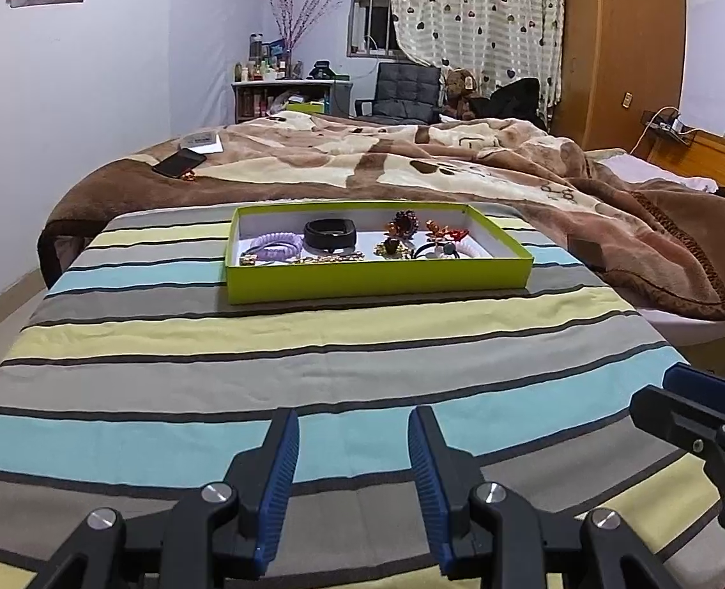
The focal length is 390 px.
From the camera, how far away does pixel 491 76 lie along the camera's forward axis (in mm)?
2339

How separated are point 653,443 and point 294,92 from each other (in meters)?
2.785

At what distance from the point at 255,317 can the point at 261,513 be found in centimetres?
22.9

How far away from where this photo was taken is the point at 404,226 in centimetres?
43.0

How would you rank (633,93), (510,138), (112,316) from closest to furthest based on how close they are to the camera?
(112,316) → (510,138) → (633,93)

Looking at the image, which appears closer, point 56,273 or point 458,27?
point 56,273

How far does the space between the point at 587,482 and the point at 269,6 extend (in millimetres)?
3298

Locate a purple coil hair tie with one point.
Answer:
(277, 246)

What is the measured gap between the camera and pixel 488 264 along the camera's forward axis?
1.109ft

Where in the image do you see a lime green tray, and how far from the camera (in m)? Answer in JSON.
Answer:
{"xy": [375, 276], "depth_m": 0.318}

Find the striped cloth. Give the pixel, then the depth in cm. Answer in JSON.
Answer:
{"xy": [292, 388], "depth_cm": 22.9}

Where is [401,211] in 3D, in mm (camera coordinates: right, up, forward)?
(44, 92, 432)

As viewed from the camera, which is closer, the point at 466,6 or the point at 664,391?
the point at 664,391

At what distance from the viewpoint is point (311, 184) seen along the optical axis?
816 millimetres

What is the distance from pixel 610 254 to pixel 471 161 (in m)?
0.644

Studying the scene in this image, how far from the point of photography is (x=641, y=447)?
191 mm

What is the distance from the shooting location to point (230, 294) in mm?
298

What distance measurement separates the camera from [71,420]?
0.593ft

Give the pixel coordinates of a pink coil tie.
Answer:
(469, 249)

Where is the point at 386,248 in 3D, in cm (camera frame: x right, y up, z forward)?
(2.4, 4.6, 38.9)

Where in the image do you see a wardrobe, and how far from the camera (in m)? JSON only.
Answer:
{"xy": [621, 37], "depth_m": 1.373}

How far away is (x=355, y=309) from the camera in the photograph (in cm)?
30.7

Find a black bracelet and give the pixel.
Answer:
(331, 232)
